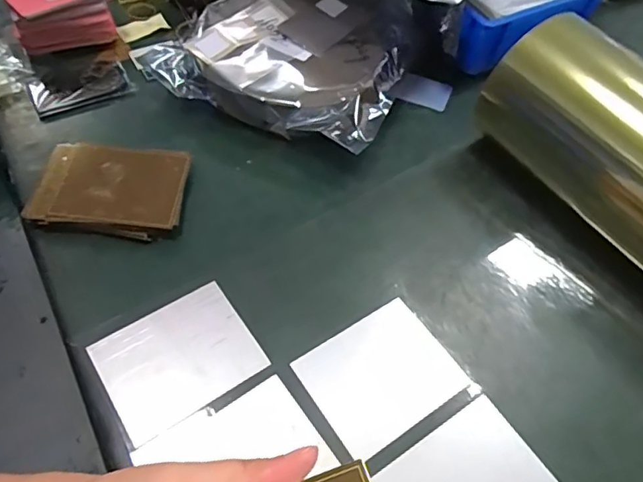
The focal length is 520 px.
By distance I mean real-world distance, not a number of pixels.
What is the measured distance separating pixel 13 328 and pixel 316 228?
3.337 feet

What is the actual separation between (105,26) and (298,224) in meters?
0.30

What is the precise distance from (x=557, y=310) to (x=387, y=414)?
0.510 ft

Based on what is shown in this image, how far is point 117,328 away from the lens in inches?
14.52

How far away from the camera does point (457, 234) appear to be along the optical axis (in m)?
0.43

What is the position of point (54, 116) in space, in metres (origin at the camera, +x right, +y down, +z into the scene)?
(-0.249, -0.116, 0.484)

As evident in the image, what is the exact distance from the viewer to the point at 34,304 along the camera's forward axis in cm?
117.6

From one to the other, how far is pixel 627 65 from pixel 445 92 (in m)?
0.18

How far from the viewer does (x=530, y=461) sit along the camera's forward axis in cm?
33.8

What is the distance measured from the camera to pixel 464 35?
536 mm

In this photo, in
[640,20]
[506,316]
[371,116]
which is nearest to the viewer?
[506,316]

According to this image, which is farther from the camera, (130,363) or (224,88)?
(224,88)

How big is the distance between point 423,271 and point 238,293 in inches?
5.65

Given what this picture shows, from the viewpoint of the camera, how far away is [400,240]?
43.0 cm

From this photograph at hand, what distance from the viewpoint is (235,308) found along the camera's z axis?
38.5 cm

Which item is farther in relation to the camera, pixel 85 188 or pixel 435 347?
pixel 85 188

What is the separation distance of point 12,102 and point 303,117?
27.3 cm

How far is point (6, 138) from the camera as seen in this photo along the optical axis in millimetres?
466

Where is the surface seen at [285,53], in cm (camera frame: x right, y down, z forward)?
(-3.5, -18.0, 50.4)

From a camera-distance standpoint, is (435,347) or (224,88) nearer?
(435,347)

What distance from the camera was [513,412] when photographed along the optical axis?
35.5 cm

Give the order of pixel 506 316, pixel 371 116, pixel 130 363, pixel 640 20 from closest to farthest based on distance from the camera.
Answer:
pixel 130 363 → pixel 506 316 → pixel 371 116 → pixel 640 20

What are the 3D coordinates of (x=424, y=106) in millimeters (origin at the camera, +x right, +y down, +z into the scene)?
(104, -136, 531)
